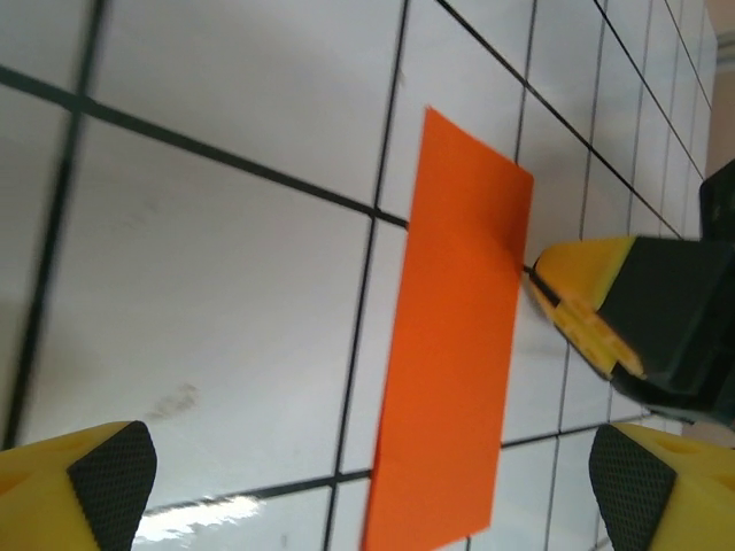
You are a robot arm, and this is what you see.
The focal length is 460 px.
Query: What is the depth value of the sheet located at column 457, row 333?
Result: 8.5 in
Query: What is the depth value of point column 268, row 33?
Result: 5.4 in
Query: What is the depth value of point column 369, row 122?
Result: 6.7 in
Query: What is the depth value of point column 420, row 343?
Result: 7.7 in
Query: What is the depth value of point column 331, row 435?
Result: 6.4 in
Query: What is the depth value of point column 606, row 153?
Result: 13.5 in
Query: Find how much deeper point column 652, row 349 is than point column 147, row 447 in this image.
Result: 3.1 in
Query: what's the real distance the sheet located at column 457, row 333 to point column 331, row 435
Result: 3.2 in
